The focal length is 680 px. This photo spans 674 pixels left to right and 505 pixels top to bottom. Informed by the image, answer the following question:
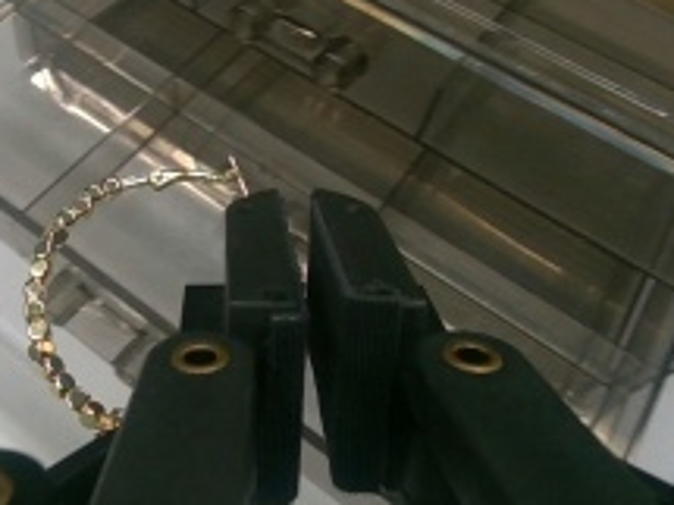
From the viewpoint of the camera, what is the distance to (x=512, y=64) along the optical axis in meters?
0.148

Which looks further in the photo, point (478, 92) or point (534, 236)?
point (534, 236)

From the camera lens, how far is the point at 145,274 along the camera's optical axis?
215 mm

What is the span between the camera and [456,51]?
0.500 ft

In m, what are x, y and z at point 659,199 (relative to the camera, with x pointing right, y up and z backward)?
(0.065, 0.011, -0.153)

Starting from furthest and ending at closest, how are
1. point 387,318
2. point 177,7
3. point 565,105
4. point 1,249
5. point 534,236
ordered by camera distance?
point 534,236
point 1,249
point 177,7
point 565,105
point 387,318

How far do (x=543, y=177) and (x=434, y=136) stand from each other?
2.7 cm

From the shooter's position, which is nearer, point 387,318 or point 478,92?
point 387,318

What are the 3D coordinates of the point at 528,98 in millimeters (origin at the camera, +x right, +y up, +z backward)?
(40, 33, -151)

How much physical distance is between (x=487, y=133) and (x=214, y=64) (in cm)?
8.6

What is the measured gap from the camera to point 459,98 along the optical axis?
16.0 centimetres

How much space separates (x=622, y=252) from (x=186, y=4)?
127 mm

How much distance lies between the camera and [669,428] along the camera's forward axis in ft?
0.758

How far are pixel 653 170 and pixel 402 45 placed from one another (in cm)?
5.8

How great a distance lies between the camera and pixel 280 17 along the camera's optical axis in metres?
0.165

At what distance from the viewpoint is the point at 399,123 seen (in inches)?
6.83

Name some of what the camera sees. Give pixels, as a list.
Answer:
- thin gold bracelet (48, 299)

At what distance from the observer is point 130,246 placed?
219 millimetres
